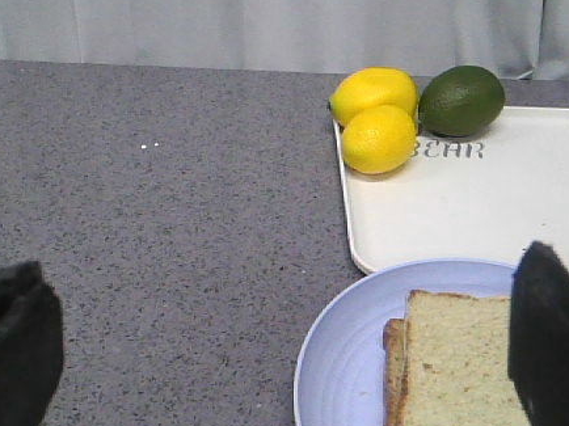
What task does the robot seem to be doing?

Handling sliced bread, perhaps making a sandwich

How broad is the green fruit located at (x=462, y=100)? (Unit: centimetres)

Maybe 8.0 centimetres.

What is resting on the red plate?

The plate is pale blue, not red; it holds bread.

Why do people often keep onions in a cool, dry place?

It helps stop them from sprouting or rotting too soon.

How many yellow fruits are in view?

Two

